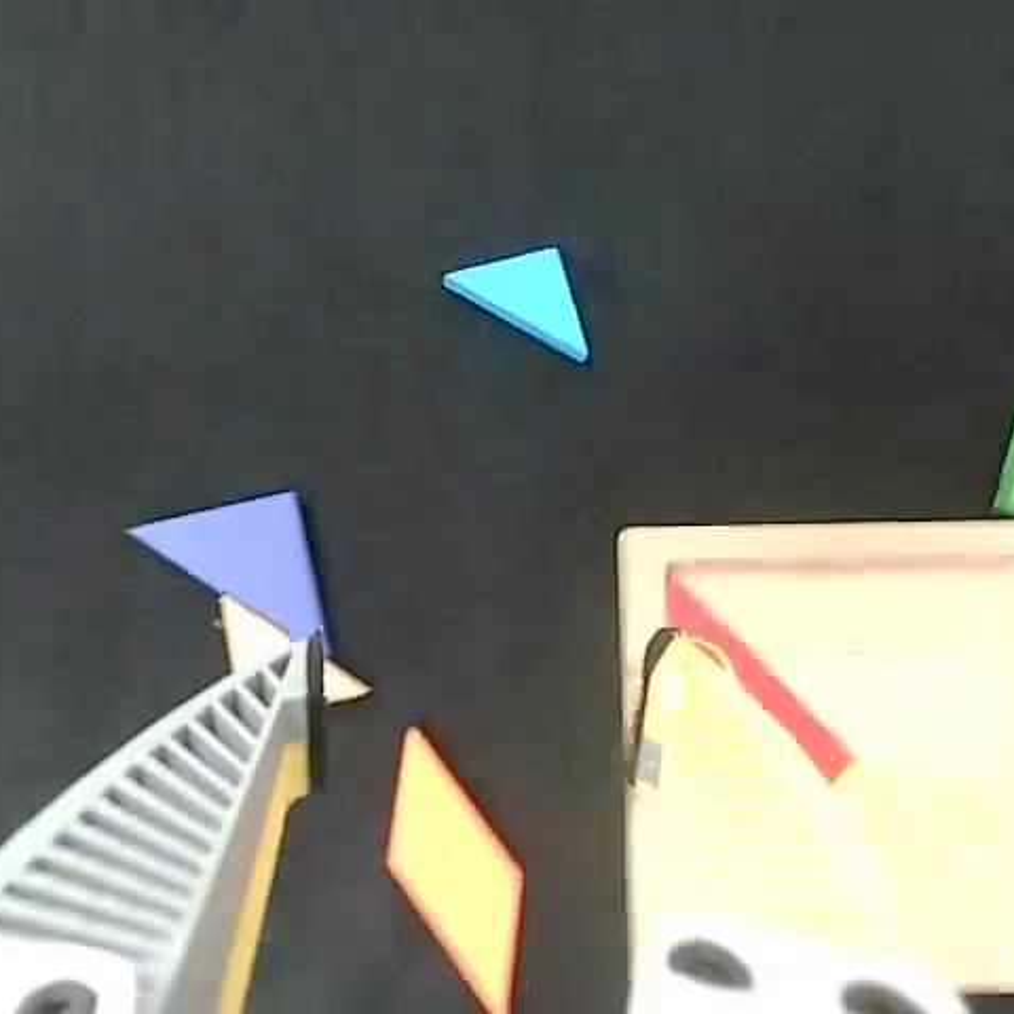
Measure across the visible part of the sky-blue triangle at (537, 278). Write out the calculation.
True size ≈ 2.5 cm
Endpoints: (513, 321), (555, 248)
Apparent size = √((555 − 513)² + (321 − 248)²) = 84 px
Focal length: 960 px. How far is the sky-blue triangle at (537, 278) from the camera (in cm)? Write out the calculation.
Depth = focal length × true size ÷ apparent size = 960 × 2.5 ÷ 84 = 28.6 cm
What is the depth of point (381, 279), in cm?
28.4
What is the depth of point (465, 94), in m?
0.290
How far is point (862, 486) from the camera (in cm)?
27.2
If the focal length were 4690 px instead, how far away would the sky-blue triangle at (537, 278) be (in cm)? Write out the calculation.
Depth = focal length × true size ÷ apparent size = 4690 × 2.5 ÷ 84 = 139.6 cm
